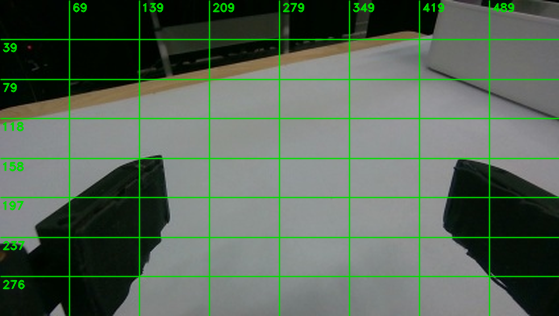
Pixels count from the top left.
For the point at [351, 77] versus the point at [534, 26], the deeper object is the point at [351, 77].
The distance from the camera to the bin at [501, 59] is 0.34 m.
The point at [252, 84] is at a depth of 0.39 m.
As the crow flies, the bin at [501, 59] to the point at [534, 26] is 0.04 m.
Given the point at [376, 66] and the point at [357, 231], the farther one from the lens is the point at [376, 66].
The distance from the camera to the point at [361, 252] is 0.19 m.
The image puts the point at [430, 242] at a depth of 0.19 m.
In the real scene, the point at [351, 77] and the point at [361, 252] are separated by 0.29 m, point to point.
